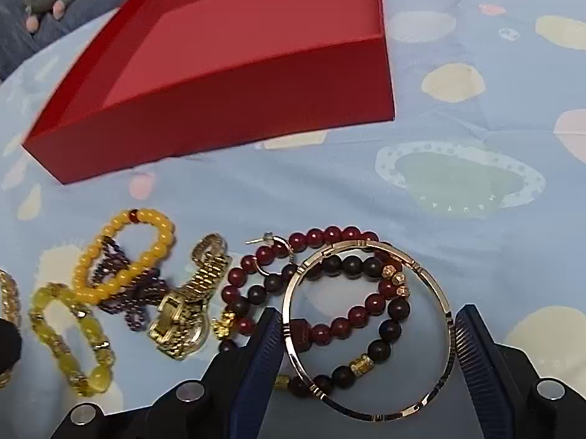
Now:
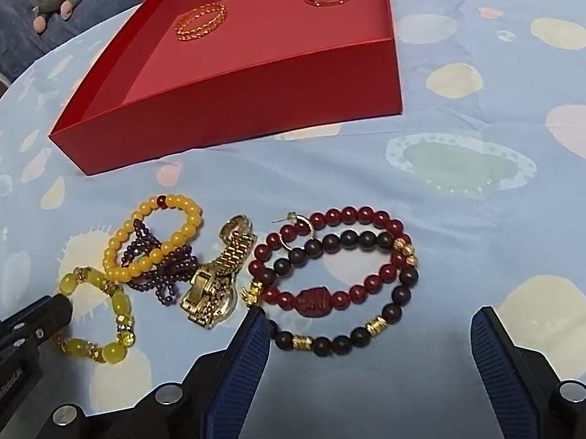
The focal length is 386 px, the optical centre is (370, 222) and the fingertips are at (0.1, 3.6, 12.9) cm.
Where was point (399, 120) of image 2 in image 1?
[391, 127]
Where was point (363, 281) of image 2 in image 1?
[347, 313]
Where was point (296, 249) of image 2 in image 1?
[273, 275]
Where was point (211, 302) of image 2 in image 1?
[180, 332]
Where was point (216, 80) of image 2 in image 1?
[196, 82]
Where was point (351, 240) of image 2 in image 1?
[334, 265]
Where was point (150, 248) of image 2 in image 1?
[119, 269]
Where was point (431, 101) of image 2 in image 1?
[427, 105]
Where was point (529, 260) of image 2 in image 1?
[537, 289]
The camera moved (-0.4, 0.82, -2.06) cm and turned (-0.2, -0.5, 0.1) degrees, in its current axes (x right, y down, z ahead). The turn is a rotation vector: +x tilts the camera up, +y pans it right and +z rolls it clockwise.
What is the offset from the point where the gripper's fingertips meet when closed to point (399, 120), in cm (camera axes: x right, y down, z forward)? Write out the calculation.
Same point in image 1: (391, 127)
Lens distortion: small
Corrected for the turn = (391, 127) rotated by (0.2, 0.5, -0.1) degrees = (394, 125)
Shift in x = 394 - 399 = -5 px, too small to triangulate
Depth ≈ 20.4 cm
Right of the camera = (x - centre x) * depth / focal length = (399 - 370) * 20.4 / 386 = 1.5 cm
Down from the camera = (y - centre y) * depth / focal length = (120 - 222) * 20.4 / 386 = -5.4 cm
From the fingertips = (right, down, depth) - fingertips = (1.5, -5.4, 20.4) - (0.1, 3.6, 12.9) = (1.4, -9.0, 7.5) cm
Would the fingertips close on that exact spot? no
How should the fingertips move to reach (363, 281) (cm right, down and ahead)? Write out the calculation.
Same point in image 1: (347, 313)
Lens distortion: small
Corrected for the turn = (347, 313) rotated by (0.2, 0.5, -0.1) degrees = (351, 312)
Shift in y = 312 - 281 = 31 px
Pixels from centre = 312 - 222 = 90 px
Depth = (focal length * move down - pixels from centre * move ahead) / shift = (386 * 0.82 - 90 * (-2.06)) / 31 = (316.52 - (-185.4)) / 31 = 501.92 / 31 = 16.2 cm
Right of the camera = (x - centre x) * depth / focal length = (363 - 370) * 16.2 / 386 = -0.3 cm
Down from the camera = (y - centre y) * depth / focal length = (281 - 222) * 16.2 / 386 = 2.5 cm
From the fingertips = (right, down, depth) - fingertips = (-0.3, 2.5, 16.2) - (0.1, 3.6, 12.9) = (-0.4, -1.1, 3.3) cm
Would the fingertips close on that exact spot? no
